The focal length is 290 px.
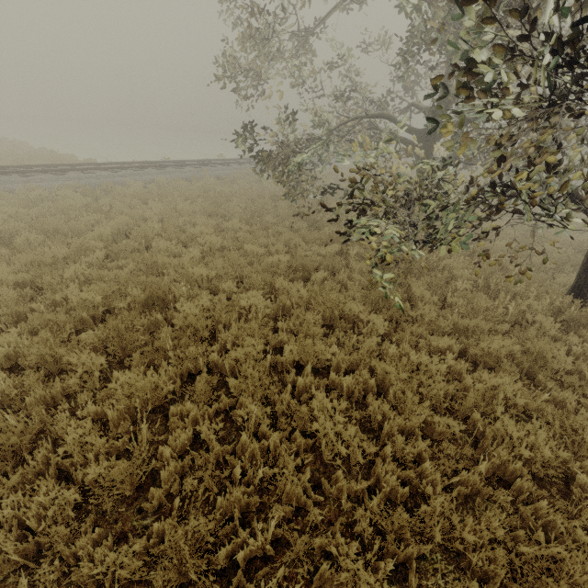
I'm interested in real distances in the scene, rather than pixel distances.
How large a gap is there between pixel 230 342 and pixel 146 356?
1.31 meters

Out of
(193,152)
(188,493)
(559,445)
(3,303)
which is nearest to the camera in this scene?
(188,493)

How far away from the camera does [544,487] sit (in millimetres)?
3627

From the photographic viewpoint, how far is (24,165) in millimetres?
14242

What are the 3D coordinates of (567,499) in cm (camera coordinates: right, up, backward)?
(328, -246, -353)

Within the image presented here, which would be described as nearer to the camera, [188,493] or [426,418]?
[188,493]

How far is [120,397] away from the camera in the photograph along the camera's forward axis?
371 centimetres

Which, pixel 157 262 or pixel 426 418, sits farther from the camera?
pixel 157 262

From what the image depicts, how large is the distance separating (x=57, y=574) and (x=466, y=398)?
5020 mm

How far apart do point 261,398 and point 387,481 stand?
1.97 m

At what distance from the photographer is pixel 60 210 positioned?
9938mm

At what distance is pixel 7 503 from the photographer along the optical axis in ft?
9.30

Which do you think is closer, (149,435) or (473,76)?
(473,76)

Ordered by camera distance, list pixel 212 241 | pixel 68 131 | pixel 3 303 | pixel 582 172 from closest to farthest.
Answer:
pixel 582 172
pixel 3 303
pixel 212 241
pixel 68 131

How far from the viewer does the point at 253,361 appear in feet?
15.1

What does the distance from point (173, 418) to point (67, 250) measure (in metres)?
6.55

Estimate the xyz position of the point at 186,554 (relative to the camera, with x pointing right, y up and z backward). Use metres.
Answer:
(-0.90, -2.16, -2.44)

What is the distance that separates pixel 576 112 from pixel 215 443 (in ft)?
17.0

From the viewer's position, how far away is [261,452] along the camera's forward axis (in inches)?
144

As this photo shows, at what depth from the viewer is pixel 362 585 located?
2361 mm

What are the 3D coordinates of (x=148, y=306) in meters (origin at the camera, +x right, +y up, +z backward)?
(-3.11, -0.26, -6.27)

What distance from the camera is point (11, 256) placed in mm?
7539
